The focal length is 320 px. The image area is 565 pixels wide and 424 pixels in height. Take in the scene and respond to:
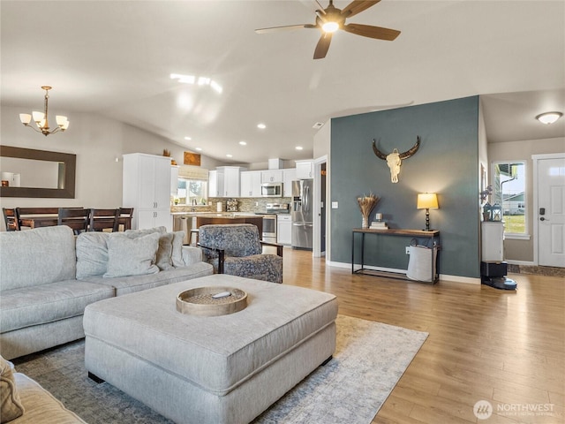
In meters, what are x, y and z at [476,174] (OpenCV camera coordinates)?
(2.70, -0.52, 4.52)

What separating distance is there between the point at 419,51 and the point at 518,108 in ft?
7.25

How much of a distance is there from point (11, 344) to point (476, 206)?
16.9 ft

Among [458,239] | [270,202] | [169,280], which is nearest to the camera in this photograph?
[169,280]

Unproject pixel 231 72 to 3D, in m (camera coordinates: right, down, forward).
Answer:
(-0.71, -1.94, 4.52)

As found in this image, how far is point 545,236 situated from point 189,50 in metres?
6.69

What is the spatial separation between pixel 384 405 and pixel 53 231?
2.86 meters

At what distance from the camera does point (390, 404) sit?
1.79 m

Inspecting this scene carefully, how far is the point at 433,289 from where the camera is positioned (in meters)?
4.27

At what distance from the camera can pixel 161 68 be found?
4449 millimetres

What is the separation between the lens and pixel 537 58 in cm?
354

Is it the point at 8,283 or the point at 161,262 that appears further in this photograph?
the point at 161,262

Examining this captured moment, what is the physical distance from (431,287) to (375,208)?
1538 millimetres

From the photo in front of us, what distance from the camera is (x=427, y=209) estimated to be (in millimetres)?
4785

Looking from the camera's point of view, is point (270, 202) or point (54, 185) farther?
point (270, 202)

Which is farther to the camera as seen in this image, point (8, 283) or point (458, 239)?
point (458, 239)

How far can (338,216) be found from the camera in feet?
19.0

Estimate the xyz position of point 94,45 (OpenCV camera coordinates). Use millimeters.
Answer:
(-2185, -1929, 3760)

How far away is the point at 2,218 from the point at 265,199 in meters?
5.92

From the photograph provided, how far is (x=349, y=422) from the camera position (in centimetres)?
162

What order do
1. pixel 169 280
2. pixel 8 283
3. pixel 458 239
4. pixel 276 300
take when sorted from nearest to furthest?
pixel 276 300 → pixel 8 283 → pixel 169 280 → pixel 458 239

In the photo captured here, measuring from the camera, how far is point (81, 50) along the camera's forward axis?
3857 millimetres

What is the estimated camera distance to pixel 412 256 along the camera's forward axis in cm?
467
